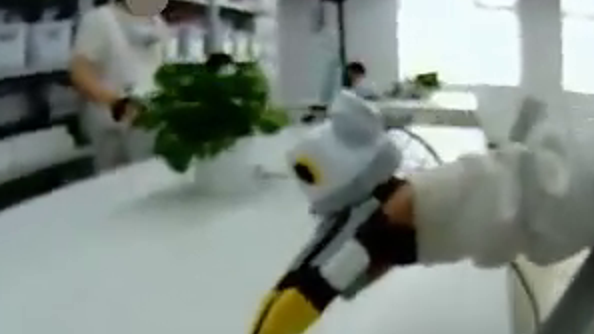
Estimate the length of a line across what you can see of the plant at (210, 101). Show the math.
Physical size ≈ 27.8 cm
Edges: (148, 129), (264, 79)
Apparent size = √((264 − 148)² + (129 − 79)²) = 126 px
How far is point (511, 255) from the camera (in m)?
0.312
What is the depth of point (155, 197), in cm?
100.0
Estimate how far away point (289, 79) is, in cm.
512.1
